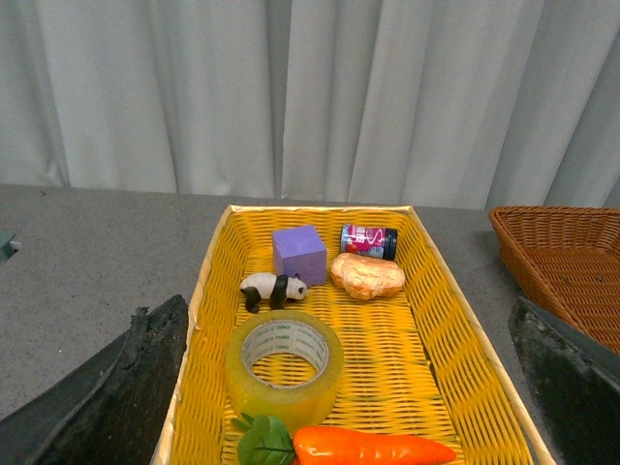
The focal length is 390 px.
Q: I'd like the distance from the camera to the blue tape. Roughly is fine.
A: No blue tape in this image.
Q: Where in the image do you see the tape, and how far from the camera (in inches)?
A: (x=284, y=360), 16 inches
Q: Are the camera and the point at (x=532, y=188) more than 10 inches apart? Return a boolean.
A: True
